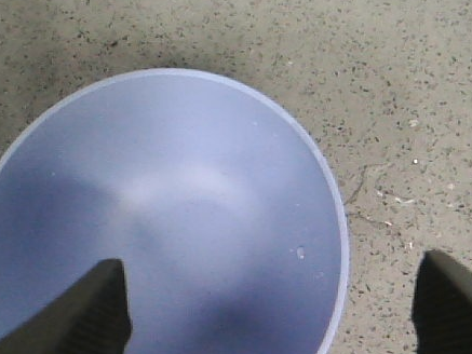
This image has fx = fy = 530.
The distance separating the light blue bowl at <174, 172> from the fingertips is 0.17 meters.
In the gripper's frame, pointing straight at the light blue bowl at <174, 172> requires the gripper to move down.
